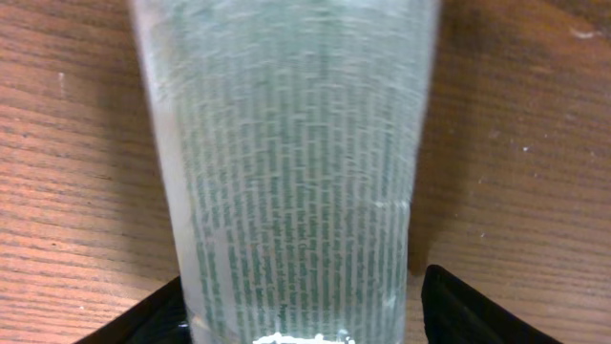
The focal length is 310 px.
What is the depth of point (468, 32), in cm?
8.0
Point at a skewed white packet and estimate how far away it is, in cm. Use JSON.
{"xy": [287, 80], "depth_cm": 7.1}
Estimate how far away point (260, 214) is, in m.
0.075
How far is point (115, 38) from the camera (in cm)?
7.5
